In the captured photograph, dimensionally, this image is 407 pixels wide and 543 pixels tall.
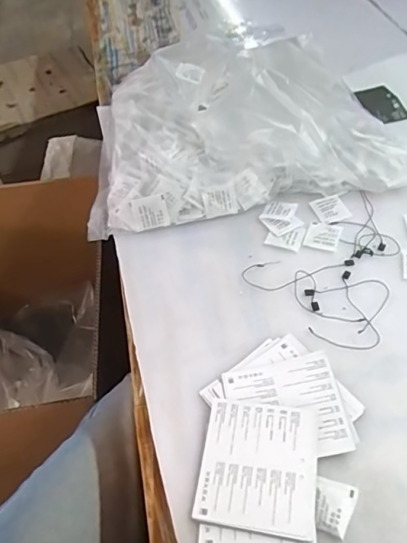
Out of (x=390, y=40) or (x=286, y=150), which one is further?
(x=390, y=40)

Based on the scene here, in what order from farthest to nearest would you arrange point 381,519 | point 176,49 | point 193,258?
1. point 176,49
2. point 193,258
3. point 381,519

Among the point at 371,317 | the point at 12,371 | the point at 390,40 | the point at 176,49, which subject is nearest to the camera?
the point at 371,317

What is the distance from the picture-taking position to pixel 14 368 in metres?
1.054

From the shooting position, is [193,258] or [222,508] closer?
[222,508]

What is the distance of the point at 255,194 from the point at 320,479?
0.358 meters

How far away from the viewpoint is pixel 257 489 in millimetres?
381

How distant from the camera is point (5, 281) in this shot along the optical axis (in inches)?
47.29

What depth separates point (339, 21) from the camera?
3.046ft

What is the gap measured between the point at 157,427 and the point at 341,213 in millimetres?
355

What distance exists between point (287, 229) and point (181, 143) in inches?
7.58

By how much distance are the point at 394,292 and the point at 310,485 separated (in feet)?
0.775

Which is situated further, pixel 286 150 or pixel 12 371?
pixel 12 371

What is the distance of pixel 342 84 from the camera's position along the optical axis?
2.518ft

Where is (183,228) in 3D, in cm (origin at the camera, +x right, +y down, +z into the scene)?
(-2.6, -5.6, 60.4)

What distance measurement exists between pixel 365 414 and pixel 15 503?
35.3 cm

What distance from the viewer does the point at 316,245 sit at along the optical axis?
56.6 cm

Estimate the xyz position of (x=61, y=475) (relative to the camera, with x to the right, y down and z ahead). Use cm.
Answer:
(-14.6, 21.1, 48.6)

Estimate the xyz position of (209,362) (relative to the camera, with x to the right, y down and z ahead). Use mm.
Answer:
(6, 92, 472)

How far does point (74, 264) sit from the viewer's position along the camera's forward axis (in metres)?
1.206

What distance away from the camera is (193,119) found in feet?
2.211

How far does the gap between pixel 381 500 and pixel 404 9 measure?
1.195 m

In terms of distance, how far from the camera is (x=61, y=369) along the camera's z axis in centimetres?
109.8
